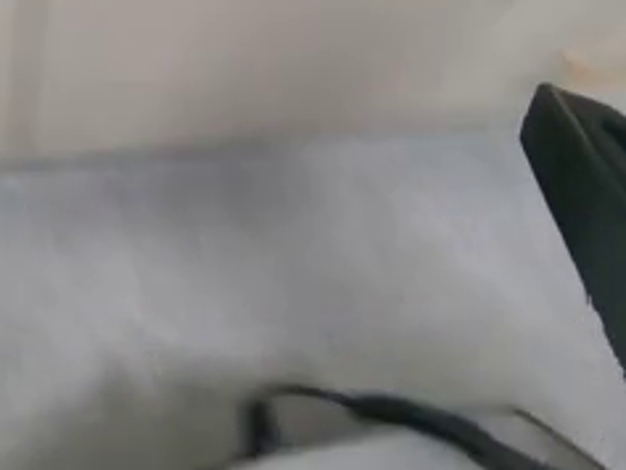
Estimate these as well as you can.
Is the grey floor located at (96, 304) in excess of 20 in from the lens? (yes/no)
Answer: yes
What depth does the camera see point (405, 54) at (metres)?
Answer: 0.785
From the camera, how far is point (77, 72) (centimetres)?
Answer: 63.3
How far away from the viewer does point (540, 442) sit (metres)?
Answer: 0.716
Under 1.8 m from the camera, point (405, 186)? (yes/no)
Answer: yes
